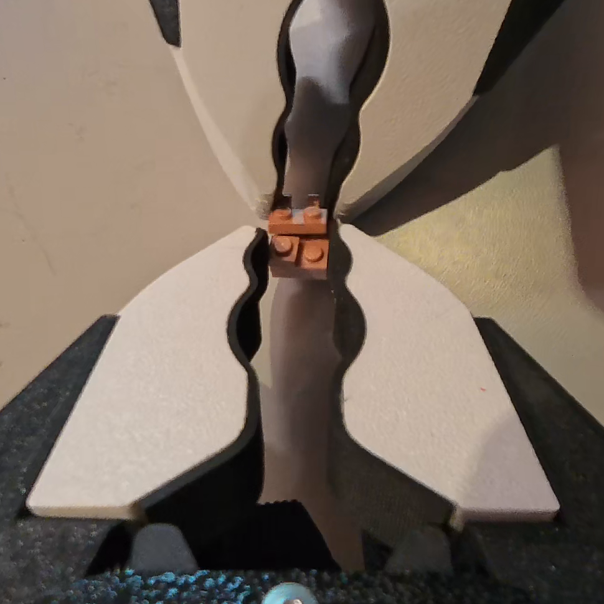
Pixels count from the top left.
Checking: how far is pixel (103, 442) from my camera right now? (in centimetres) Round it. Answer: 7cm
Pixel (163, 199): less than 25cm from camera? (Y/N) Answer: Y
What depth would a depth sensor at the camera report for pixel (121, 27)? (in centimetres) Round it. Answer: 19cm
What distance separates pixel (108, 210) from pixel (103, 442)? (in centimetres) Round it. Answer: 14cm
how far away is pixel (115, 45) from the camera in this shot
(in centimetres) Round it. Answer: 19cm
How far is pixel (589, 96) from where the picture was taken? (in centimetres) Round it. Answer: 13cm
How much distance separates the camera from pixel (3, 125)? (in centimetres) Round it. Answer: 21cm
